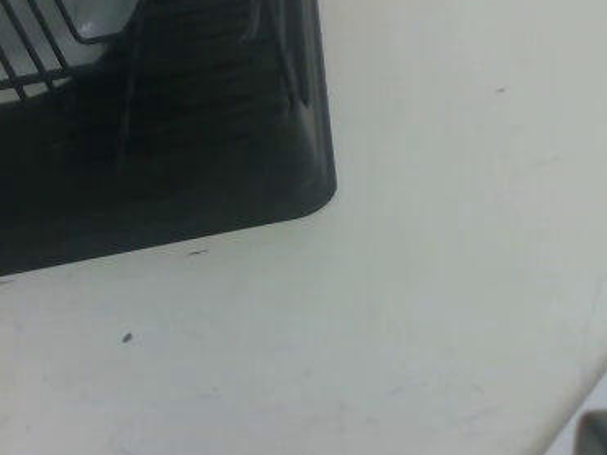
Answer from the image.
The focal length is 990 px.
The point at x=251, y=243 from the point at x=141, y=274, distance in cm? Answer in JSON. Answer: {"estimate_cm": 4.4}
How much distance separates the camera from the rack at x=77, y=198 in cm? Answer in JSON. Answer: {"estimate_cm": 39.4}
